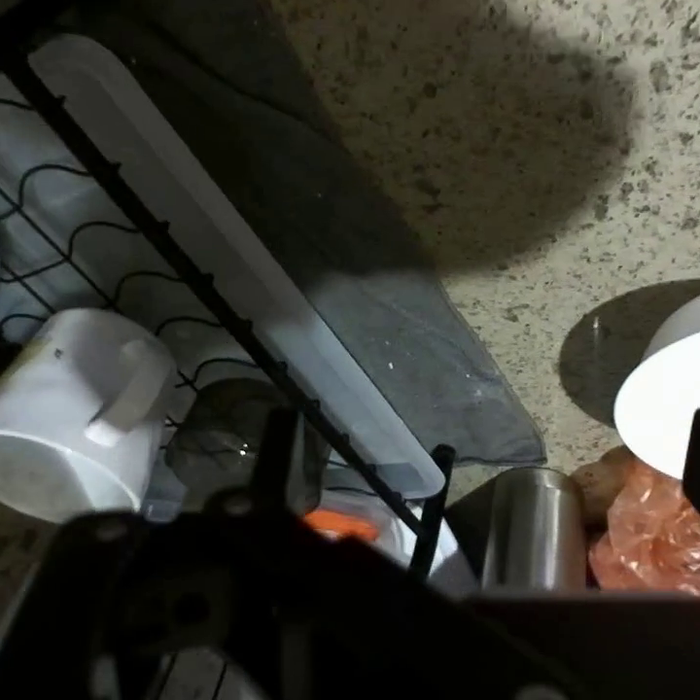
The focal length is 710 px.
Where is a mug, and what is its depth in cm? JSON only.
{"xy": [55, 443], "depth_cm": 35.0}
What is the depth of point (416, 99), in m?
0.351
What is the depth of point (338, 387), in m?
0.452
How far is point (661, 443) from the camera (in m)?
0.421
